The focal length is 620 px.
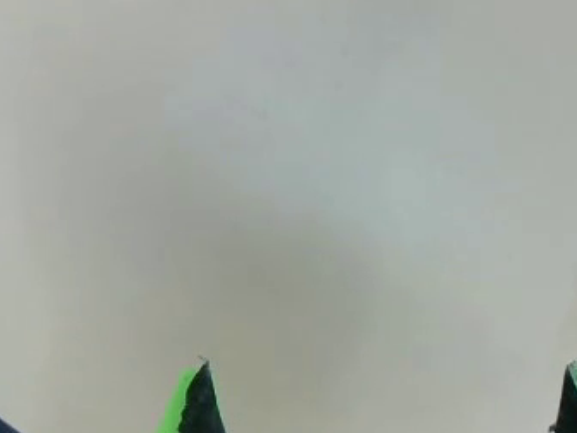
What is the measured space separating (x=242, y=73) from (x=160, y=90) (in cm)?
4.5

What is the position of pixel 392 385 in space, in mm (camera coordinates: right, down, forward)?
(59, 100, 354)

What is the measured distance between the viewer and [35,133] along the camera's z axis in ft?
1.045

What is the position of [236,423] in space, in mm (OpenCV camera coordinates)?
(-33, 118, 345)

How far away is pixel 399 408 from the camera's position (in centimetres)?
35.6

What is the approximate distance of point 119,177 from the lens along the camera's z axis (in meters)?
0.326

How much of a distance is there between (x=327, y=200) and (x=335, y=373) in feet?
0.327

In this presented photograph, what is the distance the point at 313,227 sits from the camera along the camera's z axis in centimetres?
34.0

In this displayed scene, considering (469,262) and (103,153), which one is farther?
(469,262)

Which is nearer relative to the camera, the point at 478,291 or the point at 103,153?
the point at 103,153

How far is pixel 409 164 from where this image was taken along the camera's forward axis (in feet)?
1.125

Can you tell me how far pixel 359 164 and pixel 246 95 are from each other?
0.238 ft

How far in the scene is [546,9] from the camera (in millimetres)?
343

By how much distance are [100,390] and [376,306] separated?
166 millimetres

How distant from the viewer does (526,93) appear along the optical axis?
1.139ft

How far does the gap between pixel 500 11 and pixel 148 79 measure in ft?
0.678

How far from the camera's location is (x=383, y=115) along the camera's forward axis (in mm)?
339

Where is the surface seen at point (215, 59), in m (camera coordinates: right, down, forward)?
(-0.041, -0.083, 0.326)

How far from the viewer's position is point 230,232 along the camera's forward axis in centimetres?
33.5

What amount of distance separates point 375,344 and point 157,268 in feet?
0.426
